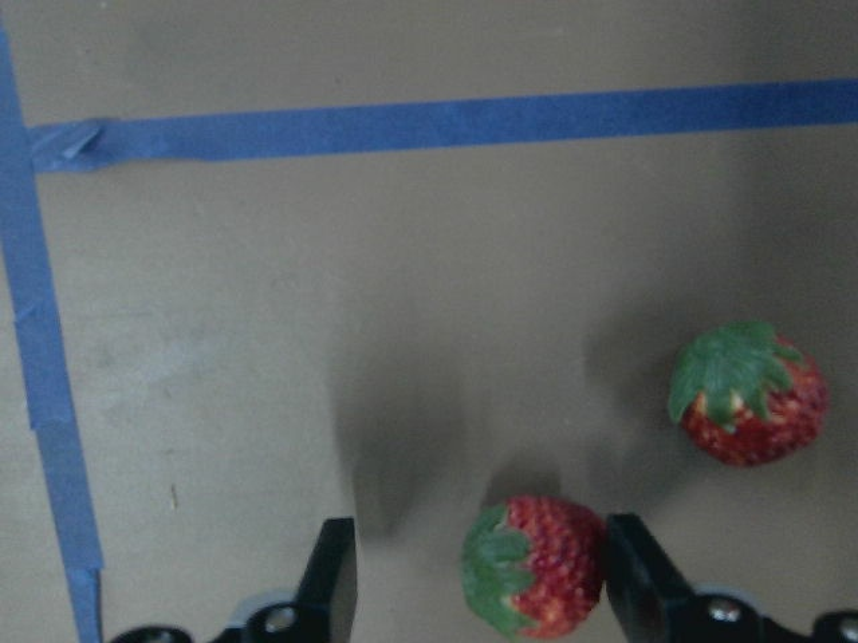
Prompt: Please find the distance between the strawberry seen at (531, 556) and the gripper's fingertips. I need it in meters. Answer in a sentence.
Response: Right now, the strawberry seen at (531, 556) is 0.03m from the gripper tips.

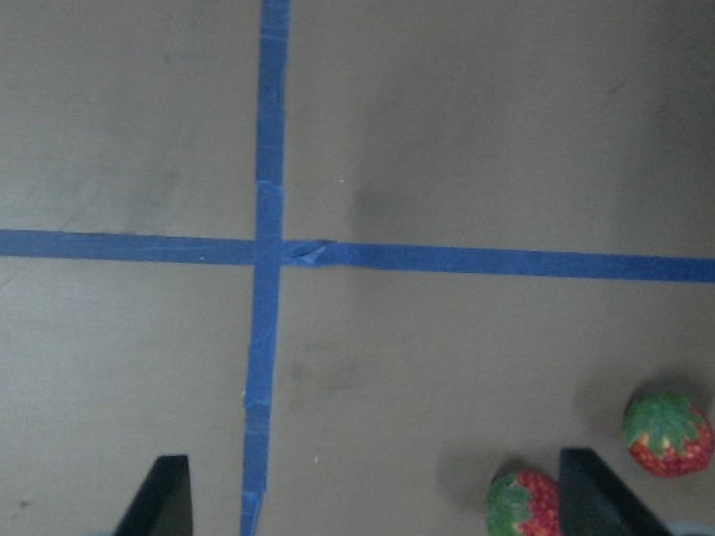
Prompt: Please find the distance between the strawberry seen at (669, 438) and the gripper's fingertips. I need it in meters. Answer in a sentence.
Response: Right now, the strawberry seen at (669, 438) is 0.13m from the gripper tips.

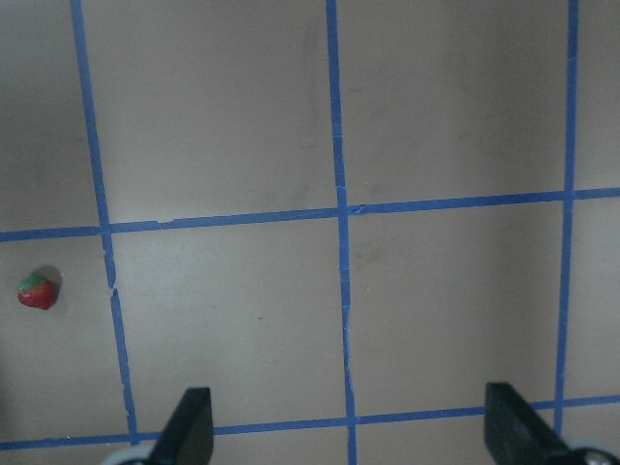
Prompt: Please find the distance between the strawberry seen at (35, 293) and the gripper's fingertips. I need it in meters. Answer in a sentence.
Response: Right now, the strawberry seen at (35, 293) is 0.40m from the gripper tips.

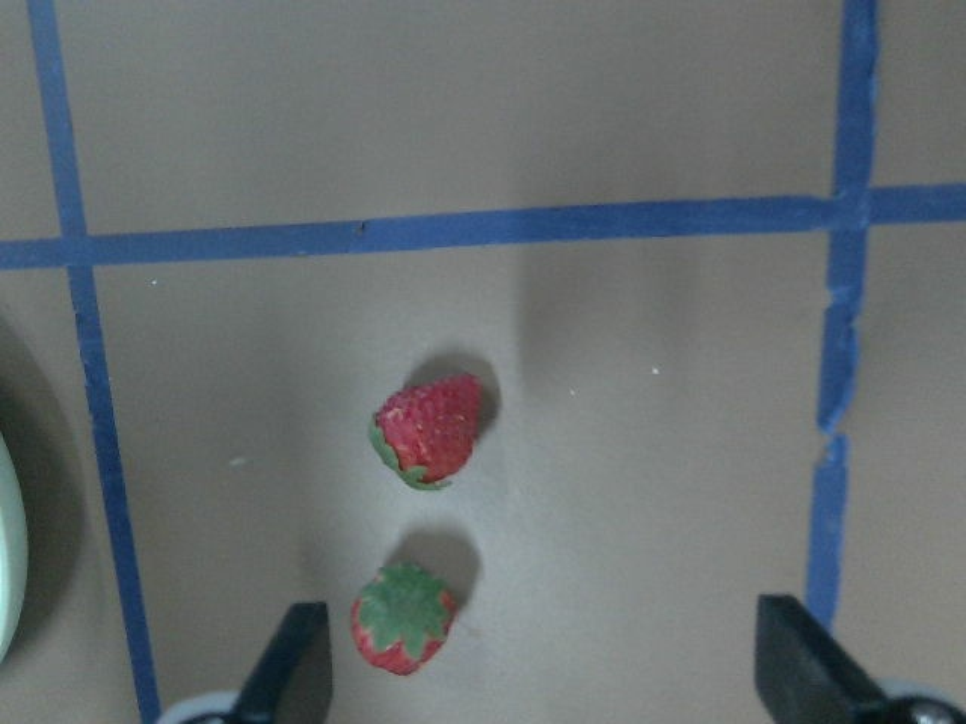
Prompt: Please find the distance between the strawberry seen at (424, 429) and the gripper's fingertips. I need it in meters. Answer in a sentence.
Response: Right now, the strawberry seen at (424, 429) is 0.06m from the gripper tips.

